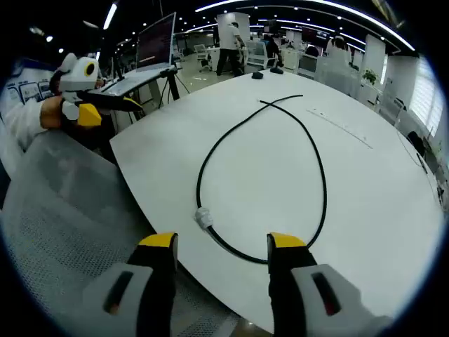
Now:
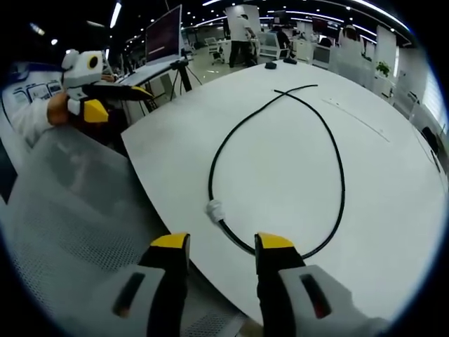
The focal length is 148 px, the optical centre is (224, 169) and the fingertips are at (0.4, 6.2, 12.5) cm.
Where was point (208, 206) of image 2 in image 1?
[196, 213]
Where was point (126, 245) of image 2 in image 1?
[116, 250]
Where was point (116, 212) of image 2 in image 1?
[105, 218]
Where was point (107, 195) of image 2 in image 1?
[96, 201]
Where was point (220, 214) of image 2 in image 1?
[208, 221]
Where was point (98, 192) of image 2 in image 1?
[88, 198]
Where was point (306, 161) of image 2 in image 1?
[289, 169]
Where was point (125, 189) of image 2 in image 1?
[115, 196]
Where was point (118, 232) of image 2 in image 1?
[109, 238]
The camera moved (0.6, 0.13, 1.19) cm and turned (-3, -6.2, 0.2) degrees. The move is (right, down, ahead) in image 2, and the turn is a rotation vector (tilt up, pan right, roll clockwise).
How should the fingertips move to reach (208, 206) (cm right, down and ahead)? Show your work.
Match in image 1: (196, 213)
Lens distortion: small
With the camera's turn undone = (196, 213) rotated by (3, 6.2, -0.2) degrees = (213, 204)
Shift in x = 213 - 208 = 5 px, too small to triangulate
Depth by eye ≈ 21.9 cm
Right of the camera ≈ -2.5 cm
Down from the camera ≈ 5.6 cm
Offset = (right, down, depth) - fingertips = (-2.5, 5.6, 21.9) - (0.4, 6.2, 12.5) = (-2.9, -0.6, 9.4) cm
Between the fingers? no
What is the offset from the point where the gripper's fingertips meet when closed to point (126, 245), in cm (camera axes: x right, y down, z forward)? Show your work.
Match in image 1: (116, 250)
Lens distortion: too large to triangulate
Depth by eye ≈ 16.2 cm
Right of the camera ≈ -14.4 cm
Down from the camera ≈ 11.1 cm
Offset = (right, down, depth) - fingertips = (-14.4, 11.1, 16.2) - (0.4, 6.2, 12.5) = (-14.8, 4.9, 3.7) cm
Between the fingers? no
